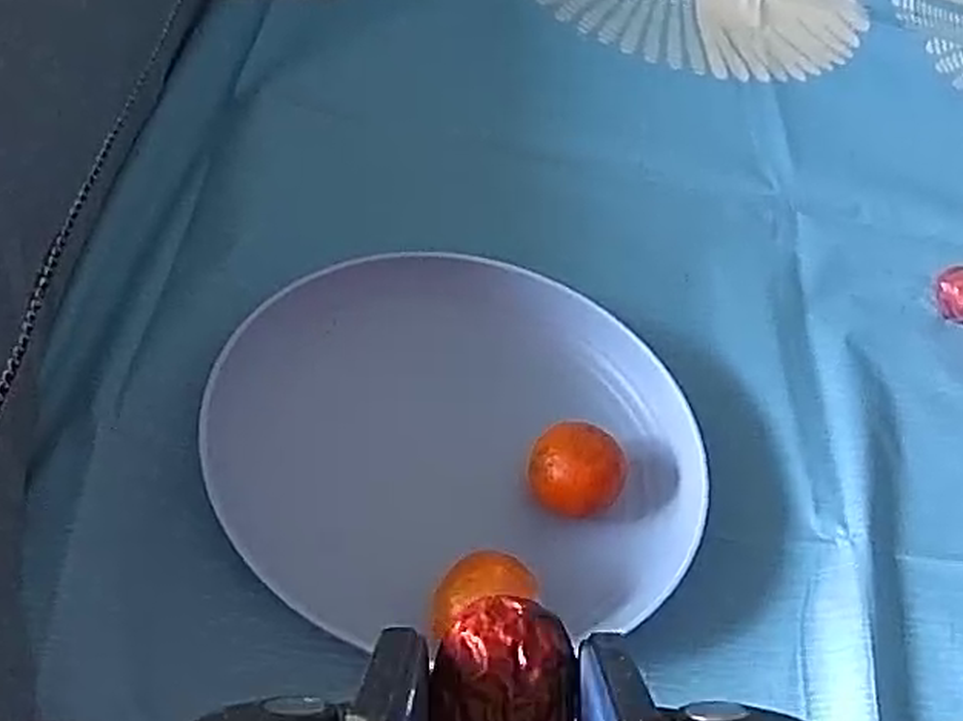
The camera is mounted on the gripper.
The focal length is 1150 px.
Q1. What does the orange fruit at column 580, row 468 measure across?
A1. about 37mm

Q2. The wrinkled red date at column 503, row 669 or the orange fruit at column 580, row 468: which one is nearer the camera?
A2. the wrinkled red date

